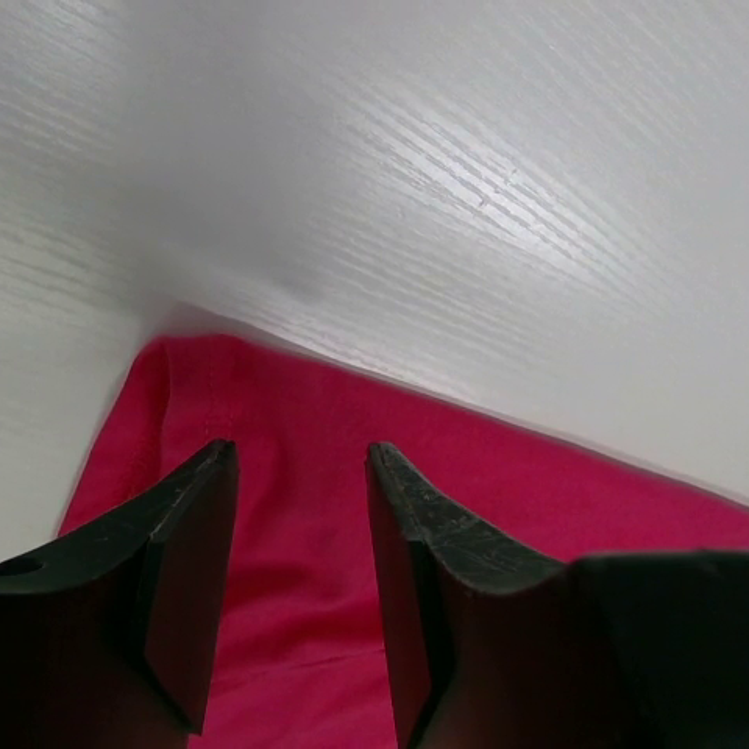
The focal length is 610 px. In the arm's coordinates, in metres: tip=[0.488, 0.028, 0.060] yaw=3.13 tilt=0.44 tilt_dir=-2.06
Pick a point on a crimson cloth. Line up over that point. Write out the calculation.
Crimson cloth: pixel (300, 682)
Where the gripper would land: (276, 374)
Error right in the picture ≈ 0.004 m
Error up in the picture ≈ -0.152 m
Picture right, in the arm's axes = (cos(yaw), sin(yaw)) = (cos(3.13), sin(3.13)) = (-1.000, 0.012)
Picture up, in the arm's axes = (-sin(yaw), cos(yaw)) = (-0.012, -1.000)
Move = error right × picture right + error up × picture up = 0.004 × (-1.000, 0.012) + (-0.152) × (-0.012, -1.000) = (-0.002, 0.152) m
Goal = tip + move = (0.488, 0.028) + (-0.002, 0.152) = (0.486, 0.180) m
Length of the move = √((-0.002)² + 0.152²) = 0.152 m
Lined up already (within 0.02 m)? 0.152 ≥ 0.02, so no
